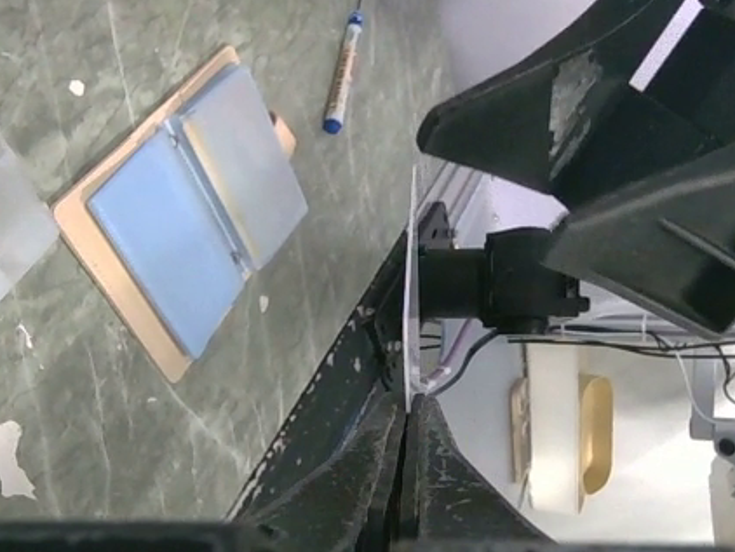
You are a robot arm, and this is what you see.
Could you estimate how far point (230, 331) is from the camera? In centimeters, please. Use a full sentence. The depth of point (230, 331) is 38.7 centimeters.
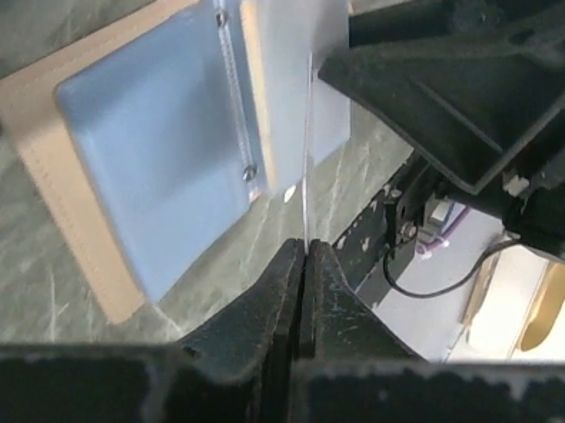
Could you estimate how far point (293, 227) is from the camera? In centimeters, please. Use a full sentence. The depth of point (293, 227) is 30.5 centimeters.
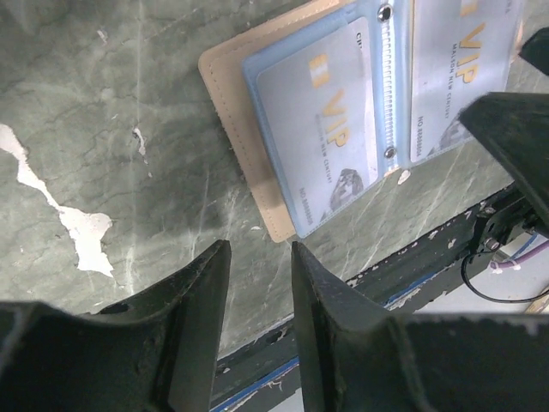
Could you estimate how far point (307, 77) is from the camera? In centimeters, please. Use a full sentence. The depth of point (307, 77) is 13.0 centimeters.
